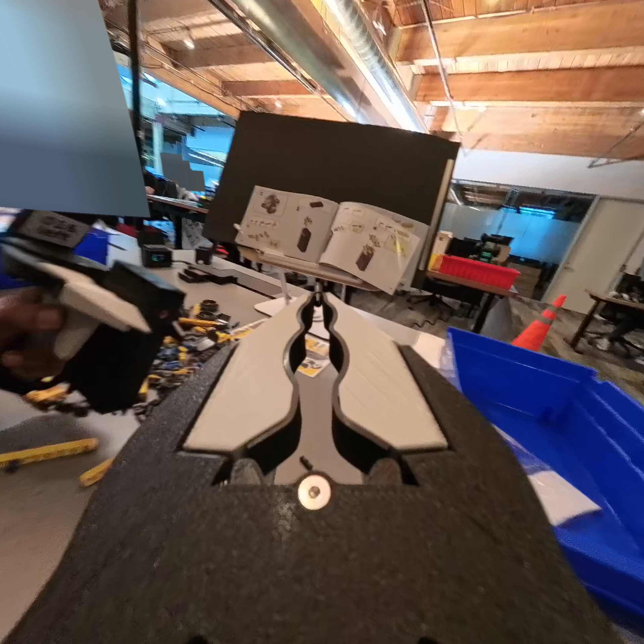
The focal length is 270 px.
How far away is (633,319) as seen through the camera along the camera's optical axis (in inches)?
125.49

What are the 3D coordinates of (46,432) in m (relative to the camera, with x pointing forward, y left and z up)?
(0.251, 0.256, -0.102)

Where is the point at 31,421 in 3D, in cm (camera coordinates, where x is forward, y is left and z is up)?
(25.7, 27.7, -9.5)

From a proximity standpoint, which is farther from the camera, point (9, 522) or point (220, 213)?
point (220, 213)

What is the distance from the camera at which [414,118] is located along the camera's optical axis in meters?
4.36

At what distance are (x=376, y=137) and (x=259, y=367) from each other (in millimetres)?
577

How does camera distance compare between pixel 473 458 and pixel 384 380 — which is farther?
pixel 384 380

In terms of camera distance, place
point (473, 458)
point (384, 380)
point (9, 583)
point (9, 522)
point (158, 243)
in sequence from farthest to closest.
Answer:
1. point (158, 243)
2. point (9, 522)
3. point (9, 583)
4. point (384, 380)
5. point (473, 458)

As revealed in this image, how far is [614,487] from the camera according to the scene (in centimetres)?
29.9

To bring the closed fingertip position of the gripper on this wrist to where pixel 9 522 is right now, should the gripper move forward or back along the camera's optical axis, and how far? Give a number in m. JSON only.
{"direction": "forward", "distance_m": 0.033}

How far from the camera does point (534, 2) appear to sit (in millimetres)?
2886

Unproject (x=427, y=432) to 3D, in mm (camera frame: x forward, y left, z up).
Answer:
(68, -26, -28)

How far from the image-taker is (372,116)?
186.23 inches

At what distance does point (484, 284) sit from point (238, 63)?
6115 mm

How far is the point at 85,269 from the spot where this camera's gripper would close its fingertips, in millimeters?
223

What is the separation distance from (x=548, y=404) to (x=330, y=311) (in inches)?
19.01

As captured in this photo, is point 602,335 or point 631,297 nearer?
point 631,297

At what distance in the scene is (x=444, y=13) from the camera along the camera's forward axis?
3.26 metres

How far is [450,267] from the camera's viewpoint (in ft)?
5.45

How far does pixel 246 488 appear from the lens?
0.05 metres

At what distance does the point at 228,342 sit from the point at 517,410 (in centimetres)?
49.0

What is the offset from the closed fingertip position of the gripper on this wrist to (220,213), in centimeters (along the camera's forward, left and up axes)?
(41.8, 21.5, 21.5)

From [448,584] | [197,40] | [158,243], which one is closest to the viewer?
[448,584]

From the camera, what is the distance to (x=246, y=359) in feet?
0.30

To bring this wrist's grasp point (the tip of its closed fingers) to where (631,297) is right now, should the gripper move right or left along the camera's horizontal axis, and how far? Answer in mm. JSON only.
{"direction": "right", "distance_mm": 3803}

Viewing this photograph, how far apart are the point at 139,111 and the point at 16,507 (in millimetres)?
1940

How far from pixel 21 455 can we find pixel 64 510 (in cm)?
6.7
